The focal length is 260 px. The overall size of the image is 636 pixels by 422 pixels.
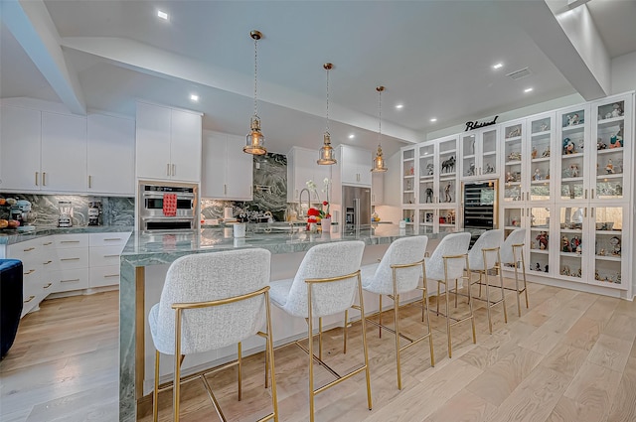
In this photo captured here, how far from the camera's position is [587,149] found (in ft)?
11.6

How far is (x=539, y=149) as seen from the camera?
4094mm

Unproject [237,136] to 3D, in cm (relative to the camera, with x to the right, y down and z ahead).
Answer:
(-145, -133, 463)

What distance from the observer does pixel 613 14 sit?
106 inches

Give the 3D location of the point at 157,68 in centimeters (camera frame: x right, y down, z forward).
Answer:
(-174, -155, 281)

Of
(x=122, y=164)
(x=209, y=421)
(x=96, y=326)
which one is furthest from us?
(x=122, y=164)

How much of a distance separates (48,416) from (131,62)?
299 cm

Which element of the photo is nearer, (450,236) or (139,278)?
(139,278)

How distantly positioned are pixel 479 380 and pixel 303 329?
1.26 metres

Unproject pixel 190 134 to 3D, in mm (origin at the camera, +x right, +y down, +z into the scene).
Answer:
(-1864, -1117, 3779)

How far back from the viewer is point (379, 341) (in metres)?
2.25

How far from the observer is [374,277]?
5.87 ft

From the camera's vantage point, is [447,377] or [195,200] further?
[195,200]

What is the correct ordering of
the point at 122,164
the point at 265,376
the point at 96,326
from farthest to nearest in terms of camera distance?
1. the point at 122,164
2. the point at 96,326
3. the point at 265,376

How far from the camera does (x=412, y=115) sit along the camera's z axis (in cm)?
474

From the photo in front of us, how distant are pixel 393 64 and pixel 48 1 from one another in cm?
319

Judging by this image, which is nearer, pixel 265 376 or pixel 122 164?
pixel 265 376

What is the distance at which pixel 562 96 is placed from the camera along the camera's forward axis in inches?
156

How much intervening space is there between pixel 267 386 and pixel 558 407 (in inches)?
67.8

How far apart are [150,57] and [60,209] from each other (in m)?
2.58

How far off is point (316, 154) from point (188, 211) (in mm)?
2831

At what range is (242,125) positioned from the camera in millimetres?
4258

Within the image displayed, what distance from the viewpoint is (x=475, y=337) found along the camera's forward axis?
2.27 metres
